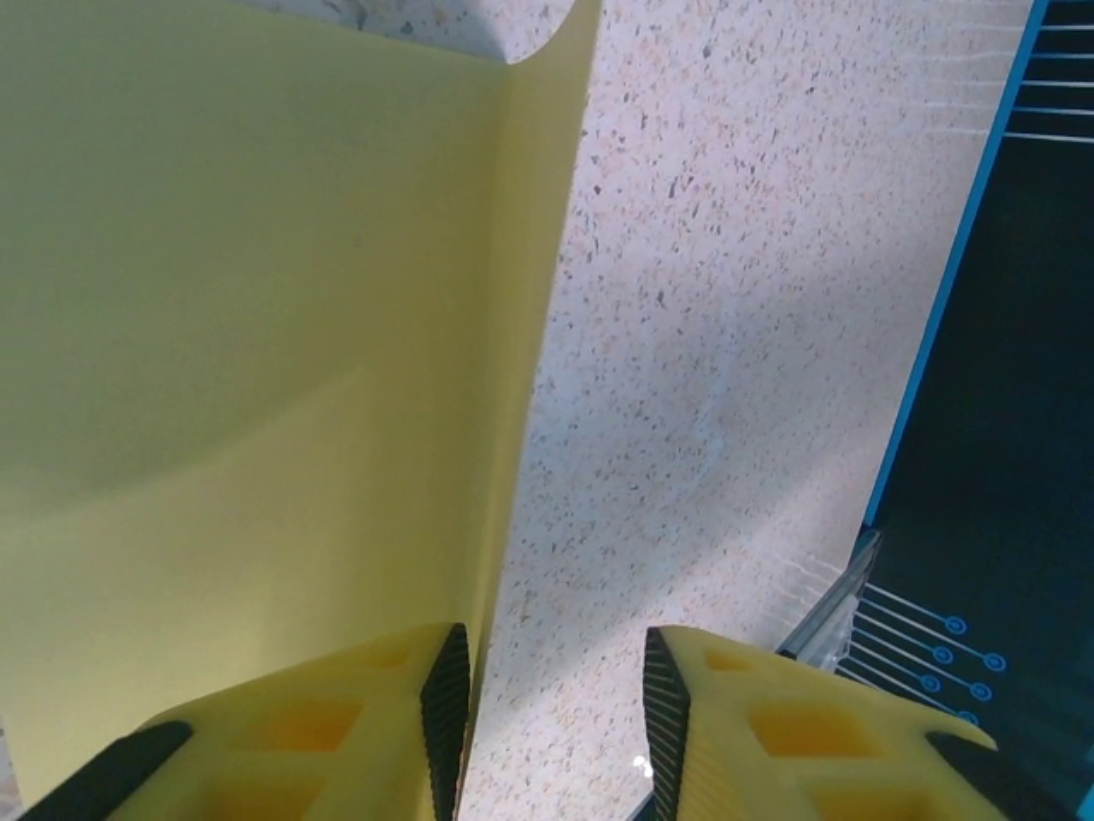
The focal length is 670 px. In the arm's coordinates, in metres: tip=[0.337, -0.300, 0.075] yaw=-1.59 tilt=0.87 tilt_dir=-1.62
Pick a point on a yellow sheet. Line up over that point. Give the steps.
Yellow sheet: at (279, 226)
Going straight down, the gripper lands at: (308, 485)
Offset right in the image ≈ 0.004 m
Offset up in the image ≈ 0.049 m
Image right, in the arm's axes = (cos(yaw), sin(yaw)) = (cos(-1.59), sin(-1.59)) = (-0.019, -1.000)
Image up, in the arm's axes = (-sin(yaw), cos(yaw)) = (1.000, -0.019)
Move = offset right × image right + offset up × image up = 0.004 × (-0.019, -1.000) + 0.049 × (1.000, -0.019) = (0.049, -0.005) m
Target = tip + move = (0.337, -0.300) + (0.049, -0.005) = (0.386, -0.305) m
Distance to move = √(0.049² + (-0.005)²) = 0.049 m
Lined up already (within 0.02 m)? 0.049 ≥ 0.02, so no
